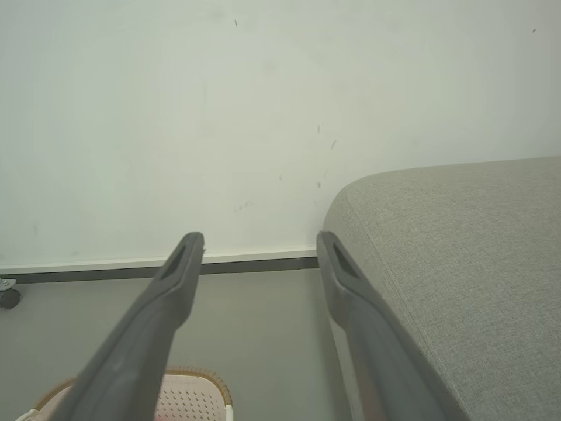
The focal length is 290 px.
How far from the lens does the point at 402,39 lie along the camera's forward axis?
0.54 meters

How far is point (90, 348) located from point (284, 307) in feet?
1.49

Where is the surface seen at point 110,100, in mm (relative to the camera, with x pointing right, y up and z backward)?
(-351, 227, -580)

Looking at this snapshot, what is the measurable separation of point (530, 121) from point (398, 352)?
2.543 feet

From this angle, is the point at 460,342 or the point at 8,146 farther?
the point at 8,146

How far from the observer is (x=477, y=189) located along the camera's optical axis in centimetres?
39.1

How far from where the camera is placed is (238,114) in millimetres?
598

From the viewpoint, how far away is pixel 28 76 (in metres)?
0.55

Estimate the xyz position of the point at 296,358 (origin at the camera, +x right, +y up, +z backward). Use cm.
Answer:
(3.4, -30.4, -55.8)

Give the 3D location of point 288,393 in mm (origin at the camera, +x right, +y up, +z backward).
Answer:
(16, -342, -498)

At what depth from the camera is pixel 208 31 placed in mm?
532

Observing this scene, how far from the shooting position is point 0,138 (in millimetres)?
605

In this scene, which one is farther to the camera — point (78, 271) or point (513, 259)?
point (78, 271)

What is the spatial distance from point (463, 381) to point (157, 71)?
0.66m

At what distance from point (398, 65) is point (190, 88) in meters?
0.41

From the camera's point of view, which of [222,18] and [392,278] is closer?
[392,278]

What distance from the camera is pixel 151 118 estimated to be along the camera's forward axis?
59.8 cm

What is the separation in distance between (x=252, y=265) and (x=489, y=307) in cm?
59.8

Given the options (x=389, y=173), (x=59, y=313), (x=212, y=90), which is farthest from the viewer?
(x=59, y=313)

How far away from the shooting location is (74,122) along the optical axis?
0.60 metres

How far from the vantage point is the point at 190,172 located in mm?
651

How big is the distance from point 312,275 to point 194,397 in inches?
16.63

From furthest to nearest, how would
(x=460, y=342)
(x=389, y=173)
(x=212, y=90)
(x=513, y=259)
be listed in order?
(x=212, y=90) → (x=389, y=173) → (x=513, y=259) → (x=460, y=342)
